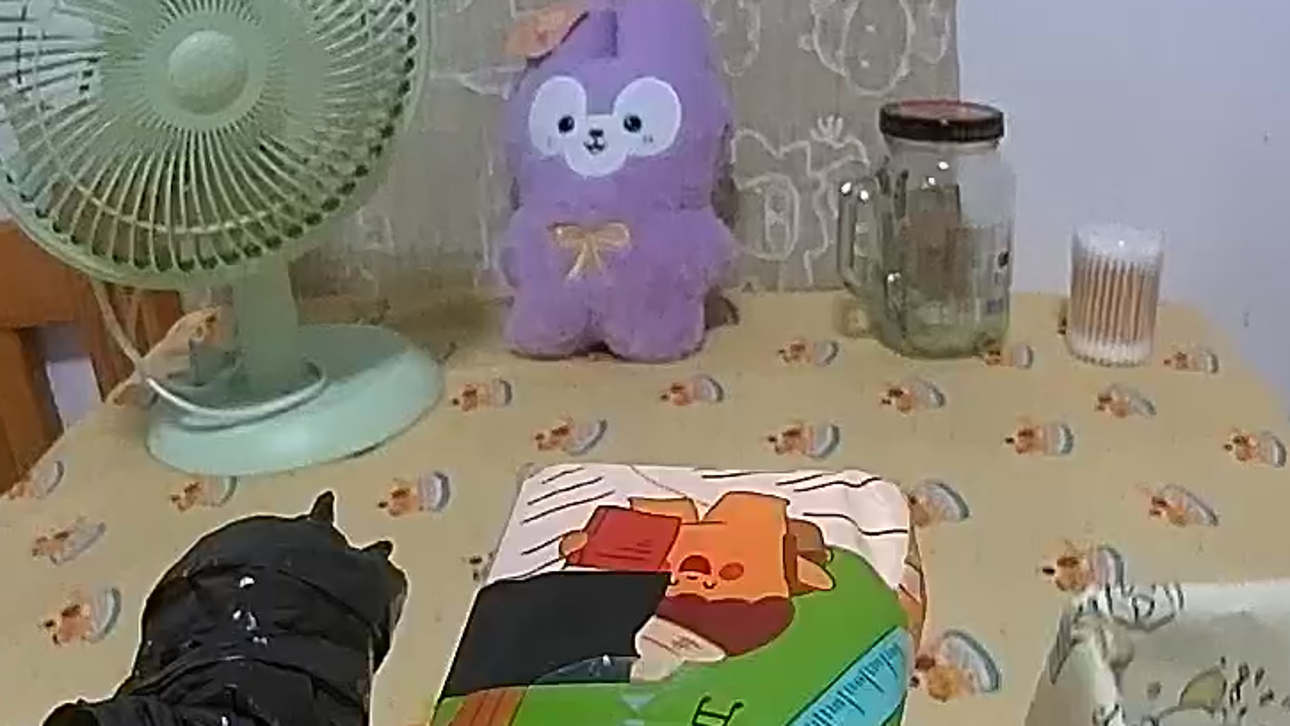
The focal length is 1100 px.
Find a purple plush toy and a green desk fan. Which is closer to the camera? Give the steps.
Purple plush toy: pixel (620, 130), depth ≈ 61.0 cm
Green desk fan: pixel (194, 41), depth ≈ 40.4 cm
Depths: 40.4 < 61.0
Answer: green desk fan
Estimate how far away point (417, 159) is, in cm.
71.4
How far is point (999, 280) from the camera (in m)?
0.607
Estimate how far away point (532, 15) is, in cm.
65.0
